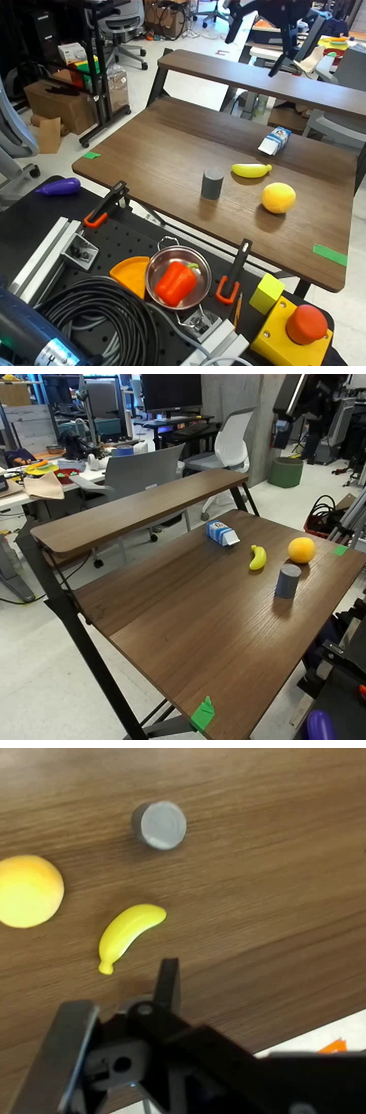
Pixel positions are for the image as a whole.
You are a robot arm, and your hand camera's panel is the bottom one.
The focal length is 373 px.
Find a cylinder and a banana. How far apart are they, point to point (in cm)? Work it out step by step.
Cylinder: pixel (164, 826), depth ~ 34.1 cm
Banana: pixel (122, 933), depth ~ 39.4 cm
Gap across the image ~ 11.2 cm
Depth gap = 39.4 - 34.1 = 5.3 cm
Total distance = sqrt(gap across the image**2 + depth gap**2) = sqrt(11.2**2 + 5.3**2) = 12.4 cm
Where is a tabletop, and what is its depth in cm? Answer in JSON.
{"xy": [276, 874], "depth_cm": 45.9}
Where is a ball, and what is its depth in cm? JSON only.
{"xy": [25, 891], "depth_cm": 32.9}
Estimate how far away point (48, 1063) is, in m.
0.091
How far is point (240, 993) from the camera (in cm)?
49.4
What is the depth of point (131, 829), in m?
0.393
